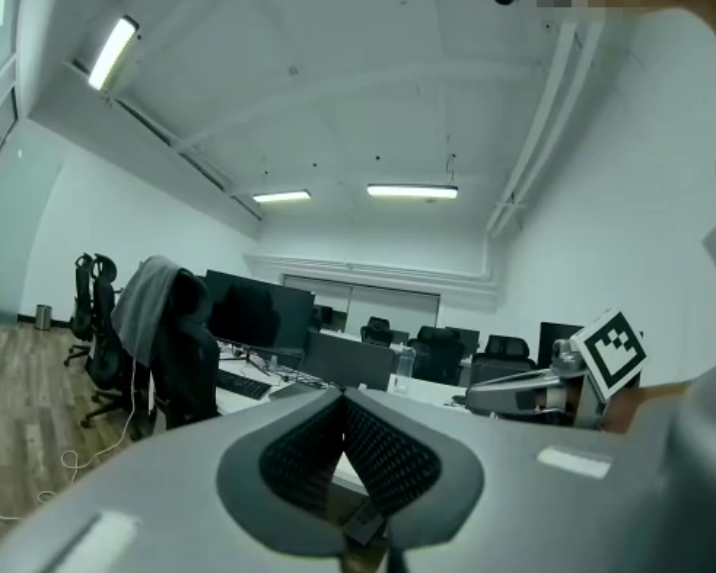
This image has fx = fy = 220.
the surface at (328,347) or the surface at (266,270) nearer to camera the surface at (328,347)
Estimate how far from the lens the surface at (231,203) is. 4.15m
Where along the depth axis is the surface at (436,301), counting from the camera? 3.98m
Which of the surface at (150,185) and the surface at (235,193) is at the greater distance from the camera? the surface at (235,193)
